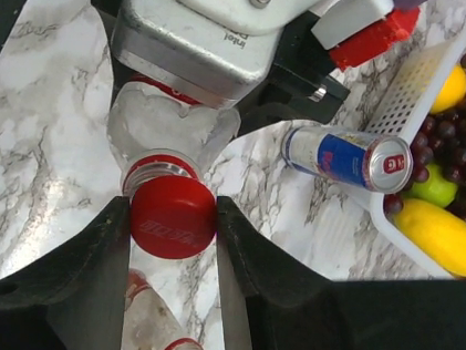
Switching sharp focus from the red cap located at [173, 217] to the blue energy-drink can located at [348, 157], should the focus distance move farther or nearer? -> Farther.
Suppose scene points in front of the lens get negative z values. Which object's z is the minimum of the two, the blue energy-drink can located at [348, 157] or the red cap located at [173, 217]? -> The blue energy-drink can.
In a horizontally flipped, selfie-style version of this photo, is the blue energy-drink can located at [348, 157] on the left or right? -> Left.
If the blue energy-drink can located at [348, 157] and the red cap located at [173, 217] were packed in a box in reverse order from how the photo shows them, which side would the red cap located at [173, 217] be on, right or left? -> Right.
